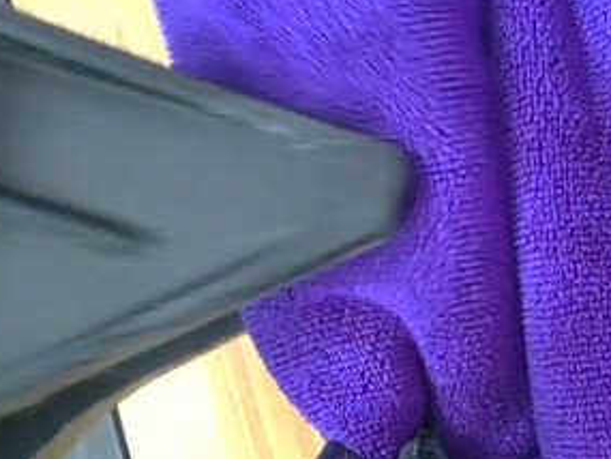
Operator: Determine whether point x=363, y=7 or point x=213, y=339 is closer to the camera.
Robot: point x=363, y=7
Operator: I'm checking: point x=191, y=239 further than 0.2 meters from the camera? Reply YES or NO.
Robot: NO.
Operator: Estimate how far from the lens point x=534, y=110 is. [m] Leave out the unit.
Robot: 0.124
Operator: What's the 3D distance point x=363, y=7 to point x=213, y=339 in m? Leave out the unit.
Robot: 0.066
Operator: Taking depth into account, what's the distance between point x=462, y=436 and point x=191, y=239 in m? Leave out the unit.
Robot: 0.053
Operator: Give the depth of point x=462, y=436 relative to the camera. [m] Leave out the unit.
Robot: 0.131
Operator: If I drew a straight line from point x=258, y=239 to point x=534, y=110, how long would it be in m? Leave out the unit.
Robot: 0.045
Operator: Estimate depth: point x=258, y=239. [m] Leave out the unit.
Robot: 0.116
